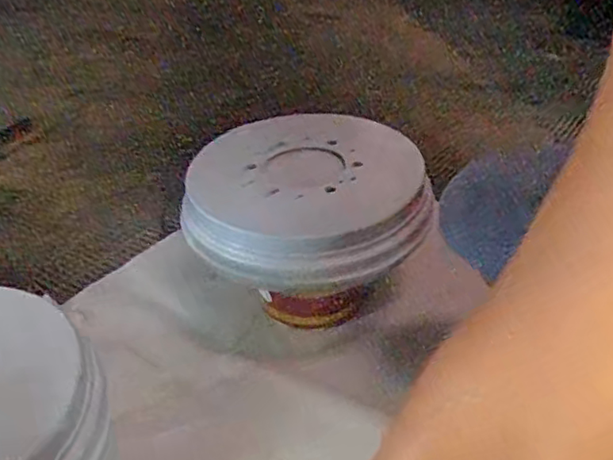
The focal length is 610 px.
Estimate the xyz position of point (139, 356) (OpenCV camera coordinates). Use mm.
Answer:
(-211, 160, 772)

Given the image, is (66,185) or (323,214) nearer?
(323,214)

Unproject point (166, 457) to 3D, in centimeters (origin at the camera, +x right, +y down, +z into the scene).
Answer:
(-15.0, 24.4, 65.6)

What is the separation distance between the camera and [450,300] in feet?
2.707

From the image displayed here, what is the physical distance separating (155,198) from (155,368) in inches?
13.11

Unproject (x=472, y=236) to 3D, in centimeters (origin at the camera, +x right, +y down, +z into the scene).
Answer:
(16.1, 0.7, 59.2)

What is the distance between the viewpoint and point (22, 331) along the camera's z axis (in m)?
0.587

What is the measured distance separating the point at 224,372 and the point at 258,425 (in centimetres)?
9.1

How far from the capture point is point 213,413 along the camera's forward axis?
70.0 centimetres

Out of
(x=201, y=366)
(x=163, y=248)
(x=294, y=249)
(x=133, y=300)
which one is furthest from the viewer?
(x=163, y=248)

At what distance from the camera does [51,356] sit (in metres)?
0.568

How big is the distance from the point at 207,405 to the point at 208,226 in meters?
0.208

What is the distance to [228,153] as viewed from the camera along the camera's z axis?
79.7 centimetres

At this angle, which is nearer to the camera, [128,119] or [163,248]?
[128,119]

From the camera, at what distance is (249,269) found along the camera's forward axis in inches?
27.29

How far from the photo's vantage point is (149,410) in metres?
0.699

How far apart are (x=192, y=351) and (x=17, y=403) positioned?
29.2 cm

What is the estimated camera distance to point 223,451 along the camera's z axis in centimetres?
66.5

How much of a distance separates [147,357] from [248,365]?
131 millimetres

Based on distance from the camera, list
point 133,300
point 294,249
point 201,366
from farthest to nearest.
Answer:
point 133,300 → point 201,366 → point 294,249

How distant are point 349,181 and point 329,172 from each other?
0.029 meters

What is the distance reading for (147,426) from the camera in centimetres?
68.0

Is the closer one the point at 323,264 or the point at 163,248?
the point at 323,264
